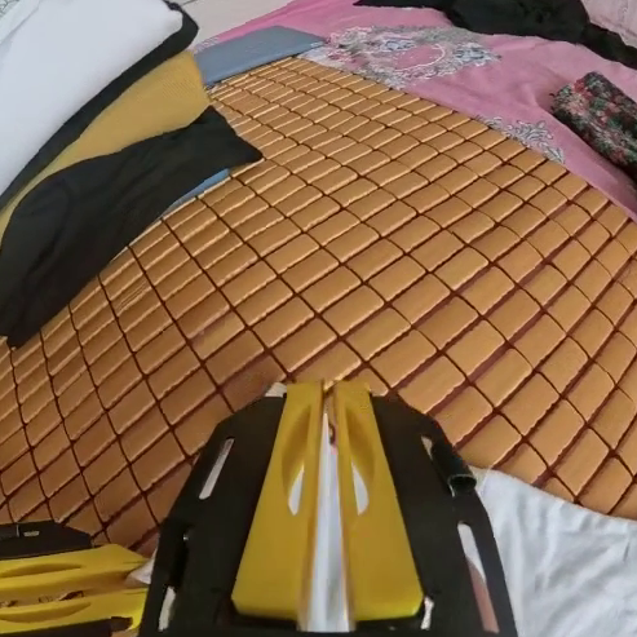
Prompt: Which of point (529, 274) or point (226, 91) is the shorter distance from the camera?
Response: Point (529, 274).

Prompt: Depth estimate for point (429, 253), please. Roughly is fine.
Response: 0.26 m.

Prompt: depth of point (244, 128) relative to point (525, 131), how much more
Roughly is fine.
Response: 0.06 m.

Prompt: Compute the depth of point (293, 544) in camera coordinates. Roughly is fine.
Response: 0.06 m.

Prompt: What is the depth value of point (178, 297)? Roughly is fine.
Response: 0.27 m.

Prompt: What is the Euclidean distance between point (525, 131) and point (529, 274)? Roughly is fine.
Response: 0.22 m.

